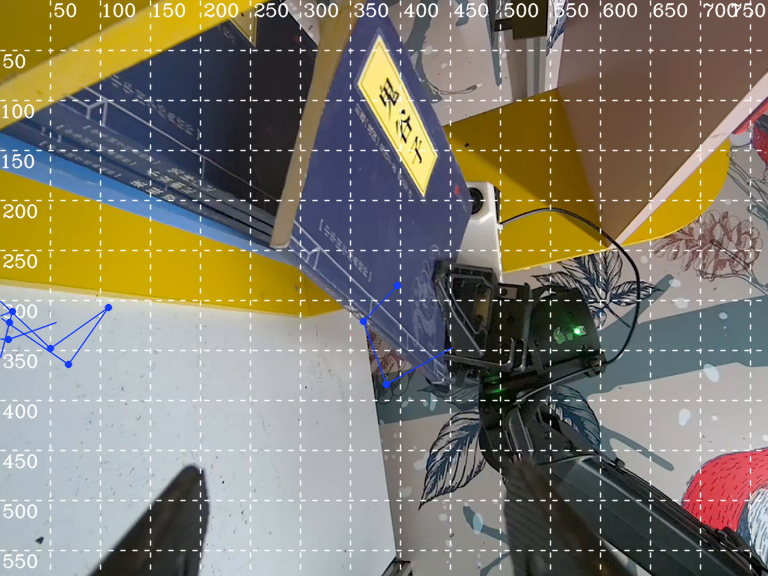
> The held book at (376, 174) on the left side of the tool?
no
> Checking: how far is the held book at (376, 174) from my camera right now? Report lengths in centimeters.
22.0
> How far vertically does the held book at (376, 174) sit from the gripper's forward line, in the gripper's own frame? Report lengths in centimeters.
1.3 up
